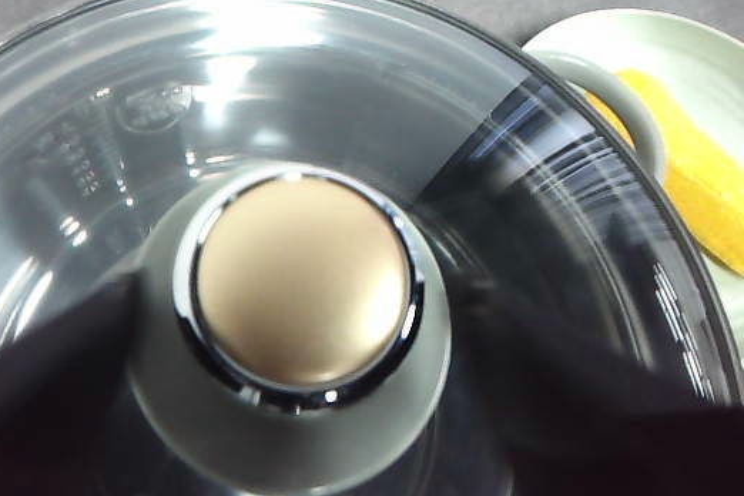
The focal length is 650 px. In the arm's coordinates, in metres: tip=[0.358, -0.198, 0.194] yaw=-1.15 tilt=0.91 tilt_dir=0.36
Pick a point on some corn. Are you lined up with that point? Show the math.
Corn: at (704, 180)
Spot straight below the gripper: (298, 287)
Offset right in the image ≈ 0.209 m
Offset up in the image ≈ 0.107 m
Image right, in the arm's axes = (cos(yaw), sin(yaw)) = (cos(-1.15), sin(-1.15)) = (0.408, -0.913)
Image up, in the arm's axes = (-sin(yaw), cos(yaw)) = (0.913, 0.408)
Move = offset right · image right + offset up · image up = 0.209 · (0.408, -0.913) + 0.107 · (0.913, 0.408) = (0.183, -0.147) m
Target = tip + move = (0.358, -0.198) + (0.183, -0.147) = (0.541, -0.345) m
Distance to move = √(0.183² + (-0.147)²) = 0.235 m
Lined up (within 0.02 m)? 0.235 ≥ 0.02, so no
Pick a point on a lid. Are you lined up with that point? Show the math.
Lid: at (36, 168)
Spot straight below the gripper: (298, 287)
Offset right in the image ≈ -0.079 m
Offset up in the image ≈ 0.057 m
Image right, in the arm's axes = (cos(yaw), sin(yaw)) = (cos(-1.15), sin(-1.15)) = (0.408, -0.913)
Image up, in the arm's axes = (-sin(yaw), cos(yaw)) = (0.913, 0.408)
Move = offset right · image right + offset up · image up = -0.079 · (0.408, -0.913) + 0.057 · (0.913, 0.408) = (0.020, 0.095) m
Target = tip + move = (0.358, -0.198) + (0.020, 0.095) = (0.378, -0.103) m
Distance to move = √(0.020² + 0.095²) = 0.097 m
Lined up (within 0.02 m)? 0.097 ≥ 0.02, so no
